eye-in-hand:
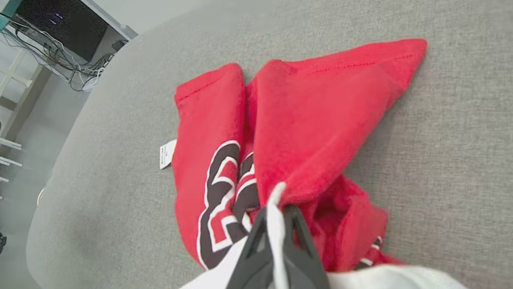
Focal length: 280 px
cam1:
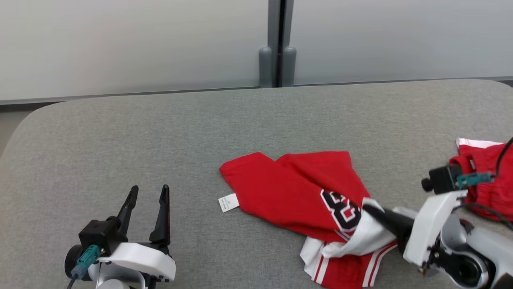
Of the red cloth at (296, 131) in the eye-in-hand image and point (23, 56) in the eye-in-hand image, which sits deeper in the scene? Point (23, 56) in the eye-in-hand image
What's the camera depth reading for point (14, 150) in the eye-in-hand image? 220.3 centimetres
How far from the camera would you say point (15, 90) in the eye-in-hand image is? 218.1 centimetres
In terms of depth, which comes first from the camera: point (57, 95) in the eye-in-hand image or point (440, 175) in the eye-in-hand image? Point (440, 175) in the eye-in-hand image
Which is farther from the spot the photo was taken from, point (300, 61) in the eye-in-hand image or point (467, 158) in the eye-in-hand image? Point (300, 61) in the eye-in-hand image
